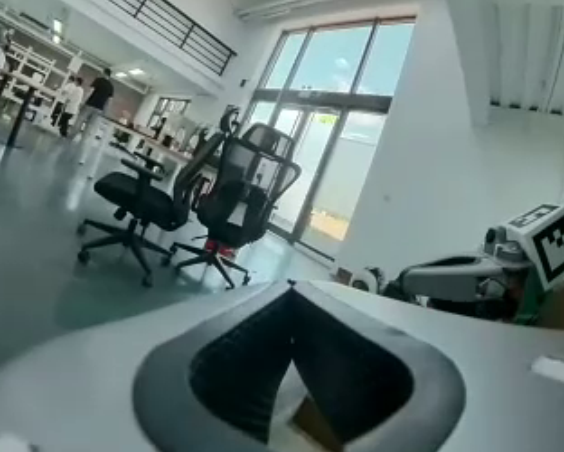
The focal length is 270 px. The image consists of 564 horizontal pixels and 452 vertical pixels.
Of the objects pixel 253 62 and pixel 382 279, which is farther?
pixel 253 62

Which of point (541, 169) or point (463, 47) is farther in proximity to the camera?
point (541, 169)

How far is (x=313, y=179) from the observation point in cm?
436.3

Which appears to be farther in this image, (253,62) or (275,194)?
(253,62)

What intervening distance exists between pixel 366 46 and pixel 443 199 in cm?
308.1

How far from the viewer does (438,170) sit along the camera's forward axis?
2.94 m

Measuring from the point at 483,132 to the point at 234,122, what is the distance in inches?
112.83

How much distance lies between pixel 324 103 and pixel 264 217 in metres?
3.36

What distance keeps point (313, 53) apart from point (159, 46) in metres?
3.26

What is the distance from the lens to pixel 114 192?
1362 millimetres

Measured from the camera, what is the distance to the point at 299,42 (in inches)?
197.80

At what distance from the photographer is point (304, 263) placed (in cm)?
359.1

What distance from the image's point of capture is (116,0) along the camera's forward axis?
368.7cm

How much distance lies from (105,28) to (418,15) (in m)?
5.60

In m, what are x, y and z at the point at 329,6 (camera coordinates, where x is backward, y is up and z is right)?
(-4.197, 4.289, 0.961)

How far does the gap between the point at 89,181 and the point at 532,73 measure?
15.127ft

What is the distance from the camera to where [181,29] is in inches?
187.87

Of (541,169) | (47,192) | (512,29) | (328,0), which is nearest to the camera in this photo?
(512,29)

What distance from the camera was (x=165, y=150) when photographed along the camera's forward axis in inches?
86.39

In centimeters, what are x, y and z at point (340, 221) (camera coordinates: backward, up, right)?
(-402.0, 4.9, 86.1)

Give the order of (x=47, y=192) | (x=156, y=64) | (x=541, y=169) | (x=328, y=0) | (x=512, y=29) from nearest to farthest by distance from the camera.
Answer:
(x=512, y=29) → (x=47, y=192) → (x=541, y=169) → (x=328, y=0) → (x=156, y=64)

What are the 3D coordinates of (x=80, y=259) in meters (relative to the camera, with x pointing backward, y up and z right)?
(-1.359, -0.238, -1.098)

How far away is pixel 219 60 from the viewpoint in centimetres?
575.7
